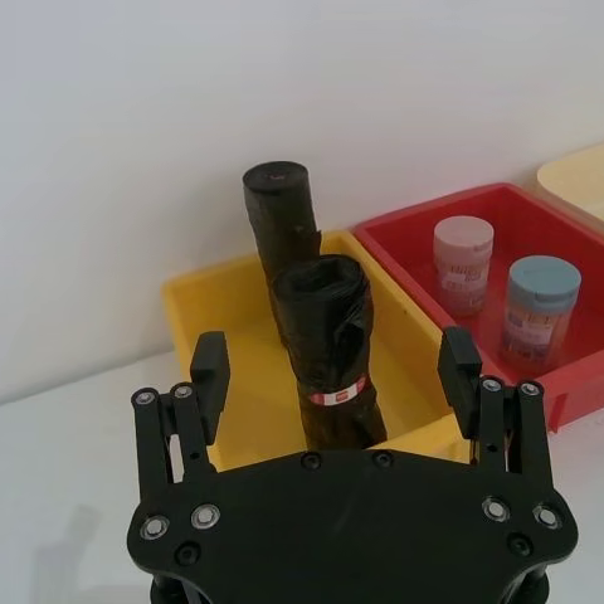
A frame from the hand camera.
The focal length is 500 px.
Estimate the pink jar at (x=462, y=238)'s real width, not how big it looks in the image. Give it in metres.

Around 0.045m

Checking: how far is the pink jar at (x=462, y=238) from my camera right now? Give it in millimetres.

Around 425mm

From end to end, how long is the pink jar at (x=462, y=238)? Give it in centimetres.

Around 9.0cm

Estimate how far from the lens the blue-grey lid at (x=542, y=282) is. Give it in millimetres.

Around 362mm

